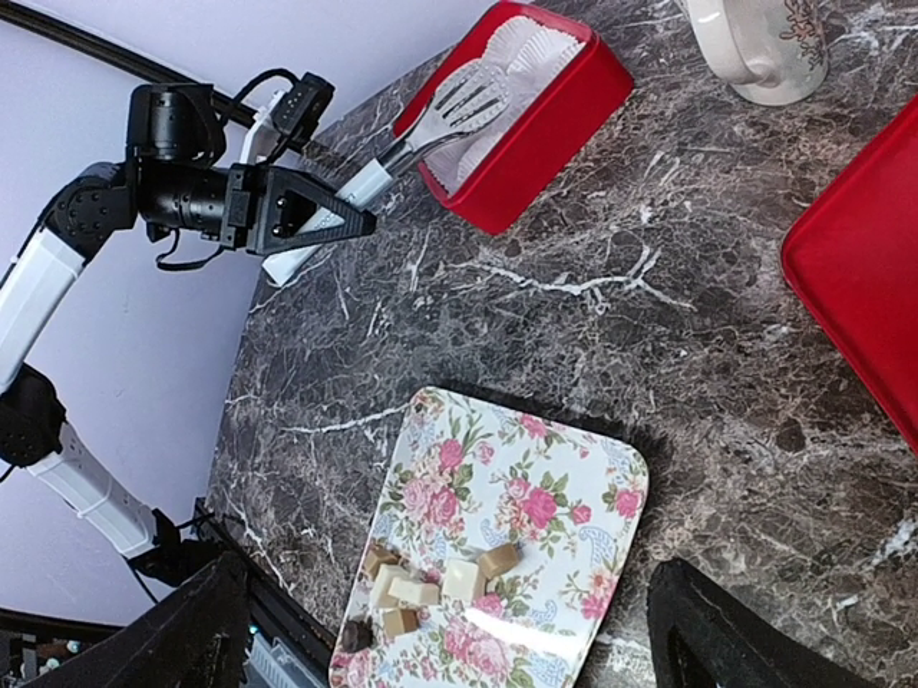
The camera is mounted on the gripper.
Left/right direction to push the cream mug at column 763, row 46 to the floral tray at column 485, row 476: left.
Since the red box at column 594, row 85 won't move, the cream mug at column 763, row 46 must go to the left in the image to meet it.
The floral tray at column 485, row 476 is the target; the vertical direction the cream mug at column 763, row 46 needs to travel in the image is down.
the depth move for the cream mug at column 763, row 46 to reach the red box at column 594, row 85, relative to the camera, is farther
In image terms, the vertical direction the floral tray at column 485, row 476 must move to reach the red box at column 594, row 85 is up.
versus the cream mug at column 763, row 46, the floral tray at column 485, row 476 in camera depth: farther
